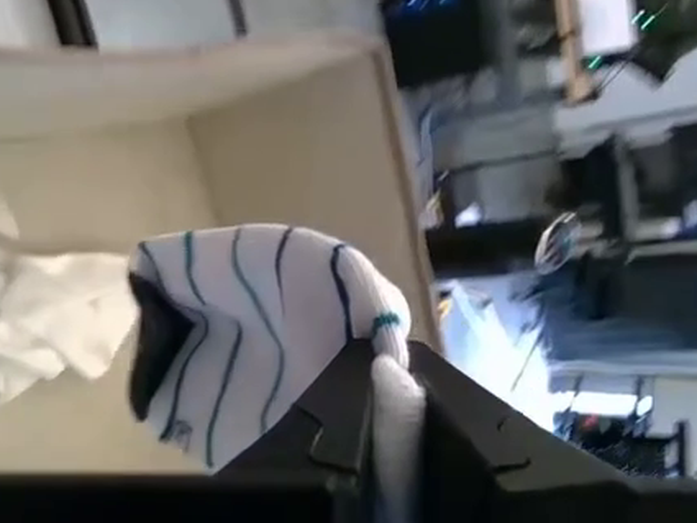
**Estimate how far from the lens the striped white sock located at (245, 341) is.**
0.14 meters

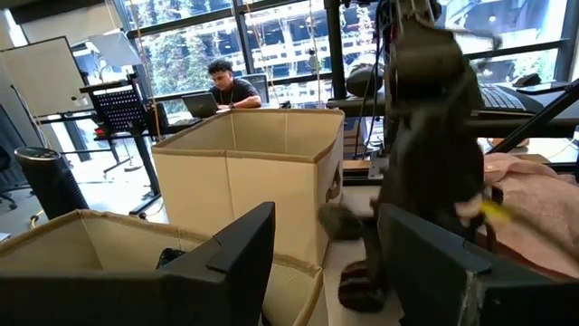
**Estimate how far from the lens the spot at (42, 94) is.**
3.51 meters

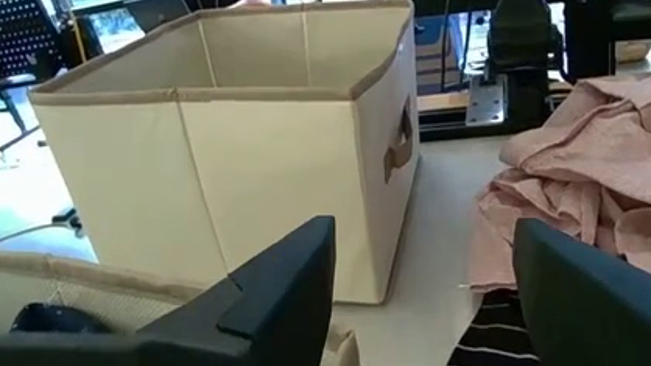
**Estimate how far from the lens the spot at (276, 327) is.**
0.07 meters

